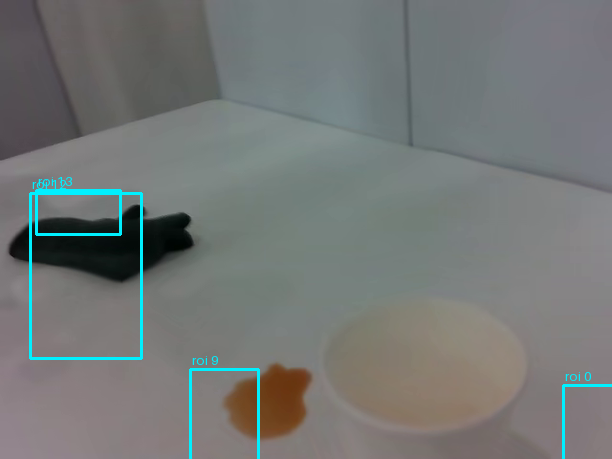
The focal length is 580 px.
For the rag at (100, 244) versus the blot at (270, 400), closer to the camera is the blot.
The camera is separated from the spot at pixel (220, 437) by 11.8 inches.
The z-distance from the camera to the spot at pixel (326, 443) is 11.4 inches.
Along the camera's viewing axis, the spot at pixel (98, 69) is 58.1 inches out.
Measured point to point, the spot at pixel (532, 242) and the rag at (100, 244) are 12.8 inches apart.
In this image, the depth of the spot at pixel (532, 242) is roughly 17.0 inches.
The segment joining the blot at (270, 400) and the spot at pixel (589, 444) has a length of 6.3 inches.
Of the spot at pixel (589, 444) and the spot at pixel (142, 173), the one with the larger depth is the spot at pixel (142, 173).
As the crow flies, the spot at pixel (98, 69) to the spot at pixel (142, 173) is 38.0 inches.
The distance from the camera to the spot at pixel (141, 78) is 52.1 inches.
